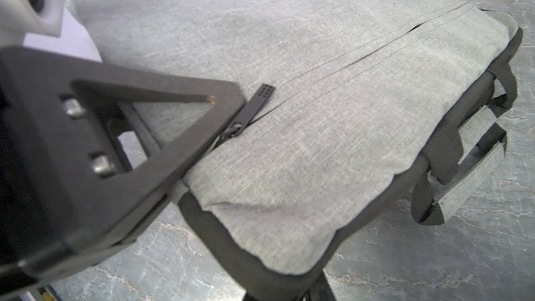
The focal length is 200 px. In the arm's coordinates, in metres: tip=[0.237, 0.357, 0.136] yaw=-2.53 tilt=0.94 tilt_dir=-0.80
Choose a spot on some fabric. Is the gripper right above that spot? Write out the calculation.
Fabric: pixel (369, 81)
Going straight down, the gripper lands at: (287, 268)
Offset right in the image ≈ 0.054 m
Offset up in the image ≈ 0.101 m
Image right, in the arm's axes = (cos(yaw), sin(yaw)) = (cos(-2.53), sin(-2.53)) = (-0.819, -0.574)
Image up, in the arm's axes = (-sin(yaw), cos(yaw)) = (0.574, -0.819)
Move = offset right × image right + offset up × image up = 0.054 × (-0.819, -0.574) + 0.101 × (0.574, -0.819) = (0.014, -0.114) m
Target = tip + move = (0.237, 0.357) + (0.014, -0.114) = (0.251, 0.243) m
Length of the move = √(0.014² + (-0.114)²) = 0.115 m
Lined up (within 0.02 m)? 0.115 ≥ 0.02, so no
